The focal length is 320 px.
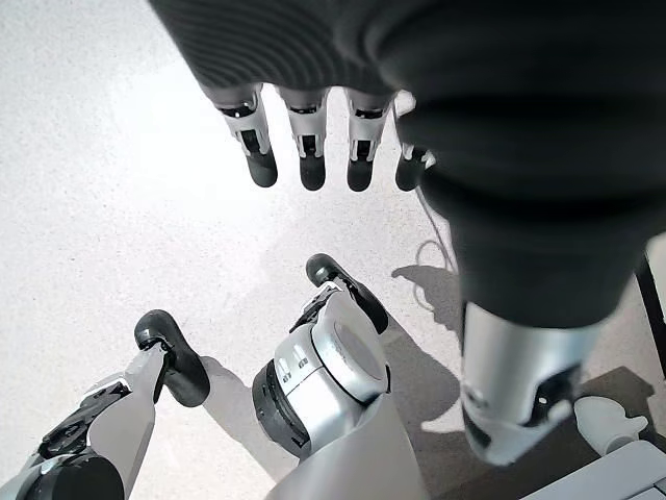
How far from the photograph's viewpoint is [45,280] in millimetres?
630

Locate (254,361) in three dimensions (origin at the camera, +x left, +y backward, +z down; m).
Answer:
(0.143, -0.635, 0.170)

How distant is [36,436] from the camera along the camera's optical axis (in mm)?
655

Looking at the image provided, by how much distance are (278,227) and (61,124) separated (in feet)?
1.460

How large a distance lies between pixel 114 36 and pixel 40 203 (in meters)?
0.339

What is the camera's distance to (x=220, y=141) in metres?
0.601

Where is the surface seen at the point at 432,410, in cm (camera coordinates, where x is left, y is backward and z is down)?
(-20.9, -63.7, 26.6)

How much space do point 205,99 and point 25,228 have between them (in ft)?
1.397

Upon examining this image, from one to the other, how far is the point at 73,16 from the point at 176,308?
22.26 inches

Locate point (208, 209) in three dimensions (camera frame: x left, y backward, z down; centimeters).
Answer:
(22.5, -61.2, -12.6)

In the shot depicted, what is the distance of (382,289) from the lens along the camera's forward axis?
0.615m

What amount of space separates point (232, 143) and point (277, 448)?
0.600m

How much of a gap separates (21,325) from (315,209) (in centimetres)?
62.0

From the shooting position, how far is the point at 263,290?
0.622m

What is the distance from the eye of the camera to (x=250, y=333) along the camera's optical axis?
0.630 m

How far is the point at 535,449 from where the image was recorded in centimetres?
64.6

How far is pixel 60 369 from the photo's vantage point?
25.36 inches

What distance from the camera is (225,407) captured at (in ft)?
2.125
